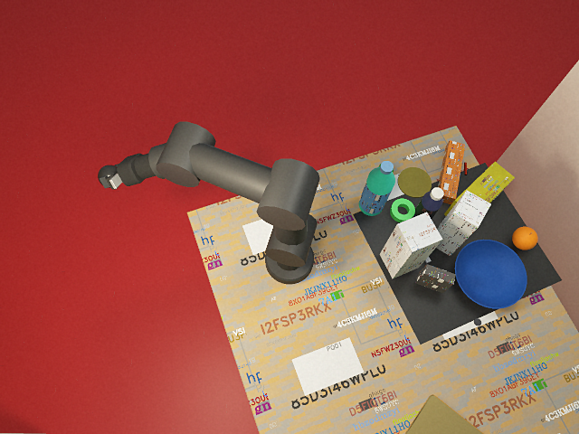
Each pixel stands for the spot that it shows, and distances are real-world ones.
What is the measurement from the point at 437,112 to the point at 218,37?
112.7 centimetres

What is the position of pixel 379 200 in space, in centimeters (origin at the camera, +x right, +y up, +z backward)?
(22.7, 4.2, -128.6)

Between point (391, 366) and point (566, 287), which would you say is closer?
point (391, 366)

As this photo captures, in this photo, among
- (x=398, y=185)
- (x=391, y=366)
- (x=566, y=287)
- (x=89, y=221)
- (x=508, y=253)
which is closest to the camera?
(x=391, y=366)

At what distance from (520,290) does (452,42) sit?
5.519 ft

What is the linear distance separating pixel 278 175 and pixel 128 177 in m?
0.365

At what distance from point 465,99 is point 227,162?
1.775 meters

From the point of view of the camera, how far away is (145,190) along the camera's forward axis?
7.149 ft

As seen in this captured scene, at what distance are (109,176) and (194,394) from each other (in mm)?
1063

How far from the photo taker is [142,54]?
2467mm

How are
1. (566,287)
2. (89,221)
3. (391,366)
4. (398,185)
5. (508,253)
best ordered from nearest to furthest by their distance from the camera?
(391,366), (508,253), (398,185), (566,287), (89,221)

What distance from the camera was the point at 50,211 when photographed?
212.8 cm

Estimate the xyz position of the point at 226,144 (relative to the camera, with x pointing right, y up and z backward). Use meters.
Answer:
(-0.282, 0.326, -2.281)

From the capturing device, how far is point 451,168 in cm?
140.1

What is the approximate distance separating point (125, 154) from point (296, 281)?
4.255 feet

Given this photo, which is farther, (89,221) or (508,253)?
(89,221)

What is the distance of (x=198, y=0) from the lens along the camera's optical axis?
2.616 m

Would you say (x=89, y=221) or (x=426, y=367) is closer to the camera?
(x=426, y=367)

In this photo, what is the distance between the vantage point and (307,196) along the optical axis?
0.933m

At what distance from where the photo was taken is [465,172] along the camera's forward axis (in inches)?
56.38

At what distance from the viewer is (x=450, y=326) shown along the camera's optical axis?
4.146 feet

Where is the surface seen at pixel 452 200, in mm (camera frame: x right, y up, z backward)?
(441, 45, -1374)

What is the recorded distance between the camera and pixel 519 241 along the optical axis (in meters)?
1.314
